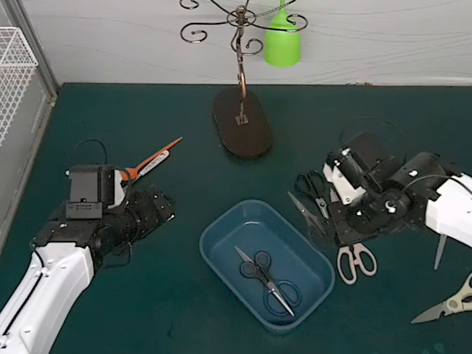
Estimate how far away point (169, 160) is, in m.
1.105
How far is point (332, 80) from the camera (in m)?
1.271
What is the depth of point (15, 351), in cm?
44.0
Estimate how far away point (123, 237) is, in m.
0.731
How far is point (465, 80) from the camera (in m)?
1.262
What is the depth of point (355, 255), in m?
0.938
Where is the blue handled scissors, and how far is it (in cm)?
(281, 299), 87.1 cm
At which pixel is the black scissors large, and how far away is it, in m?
(272, 289), 0.883 m
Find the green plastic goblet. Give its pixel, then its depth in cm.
(281, 39), 100.7 cm
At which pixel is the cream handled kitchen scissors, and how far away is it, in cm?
(432, 314), 86.6 cm
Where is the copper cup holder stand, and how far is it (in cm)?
(242, 120), 114.7 cm
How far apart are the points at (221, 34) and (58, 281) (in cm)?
50.4
